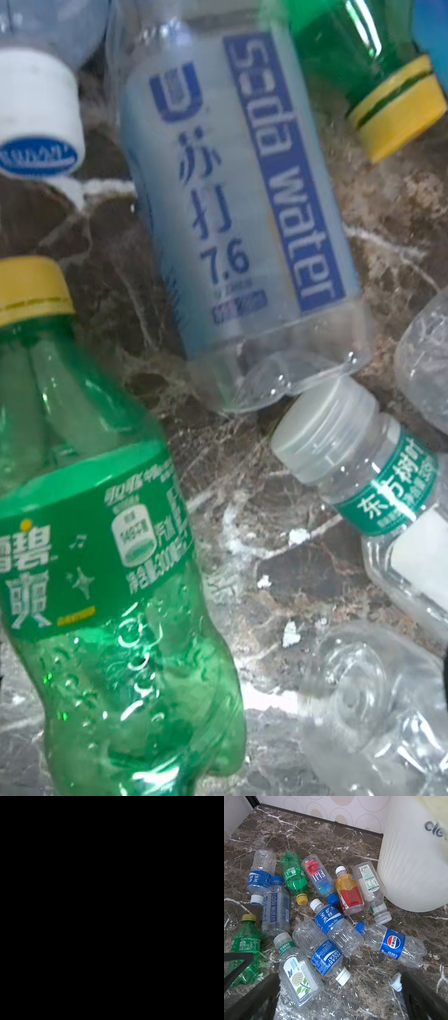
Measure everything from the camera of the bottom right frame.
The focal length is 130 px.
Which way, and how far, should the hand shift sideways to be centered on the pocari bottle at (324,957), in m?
0.031 m to the left
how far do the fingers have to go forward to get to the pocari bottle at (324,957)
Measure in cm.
About 13.2 cm
